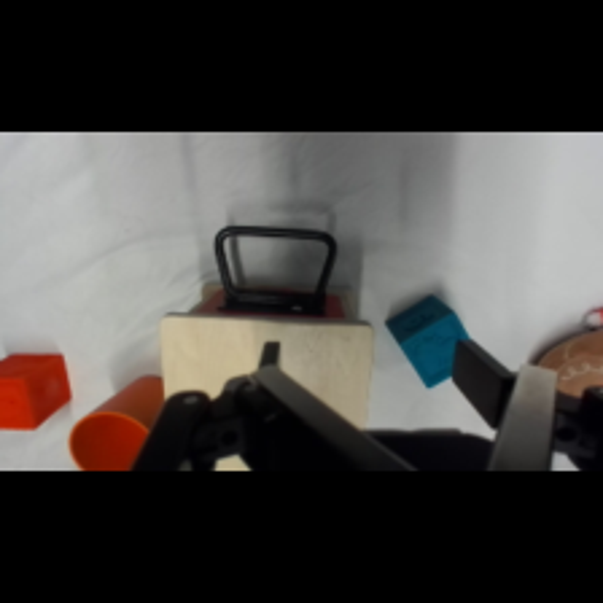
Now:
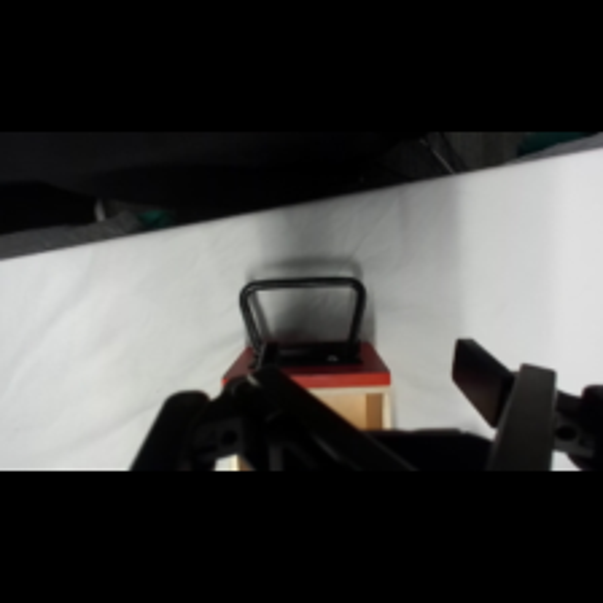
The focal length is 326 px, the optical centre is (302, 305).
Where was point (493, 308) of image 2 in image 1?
[469, 162]
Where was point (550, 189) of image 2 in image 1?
out of view
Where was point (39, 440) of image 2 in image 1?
[1, 280]
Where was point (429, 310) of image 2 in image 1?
[405, 160]
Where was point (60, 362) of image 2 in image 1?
[25, 192]
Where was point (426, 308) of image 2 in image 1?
[403, 157]
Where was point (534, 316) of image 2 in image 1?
[507, 174]
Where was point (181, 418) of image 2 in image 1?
on the gripper
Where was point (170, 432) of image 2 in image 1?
on the gripper
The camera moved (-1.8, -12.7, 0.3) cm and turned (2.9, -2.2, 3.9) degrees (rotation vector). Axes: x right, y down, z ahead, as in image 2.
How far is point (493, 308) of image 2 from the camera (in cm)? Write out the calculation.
In image 1: (469, 162)
Lens distortion: small
Without the rotation = (469, 162) rotated by (-2.9, 2.2, -3.9) degrees = (472, 167)
Shift in y = 167 - 308 = -141 px
Pixels from centre = 167 - 305 = -138 px
Depth = (focal length · move down - pixels from centre · move ahead) / shift = (326 · (-12.7) - (-138) · 0.3) / (-141) = (-4140.2 - (-41.4)) / (-141) = -4098.8 / (-141) = 29.1 cm
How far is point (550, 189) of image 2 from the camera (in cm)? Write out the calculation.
In image 1: out of view, so can't triangulate
Depth by eye ≈ 26.9 cm
